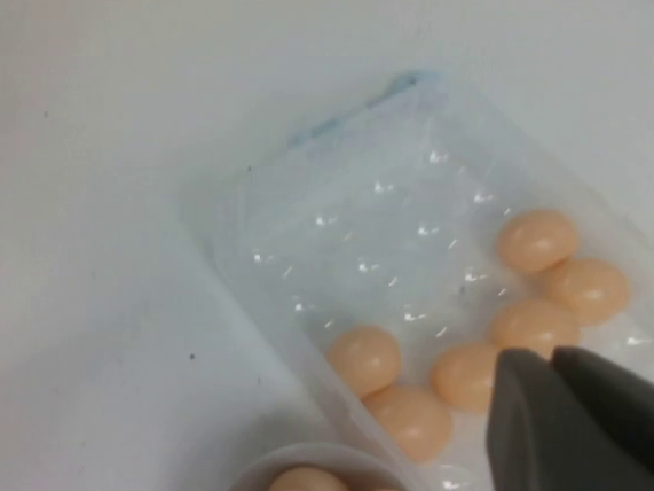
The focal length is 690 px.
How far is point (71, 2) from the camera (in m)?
0.641
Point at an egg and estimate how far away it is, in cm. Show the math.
Location: (541, 238)
Opposite edges: (523, 212), (550, 268)
Apparent size = √((550 - 523)² + (268 - 212)²) = 62 px
True size ≈ 4.2 cm
Depth = focal length × true size / apparent size = 690 × 4.2 / 62 = 46.7 cm
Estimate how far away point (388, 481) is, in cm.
35.8
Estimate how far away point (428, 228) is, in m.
0.506
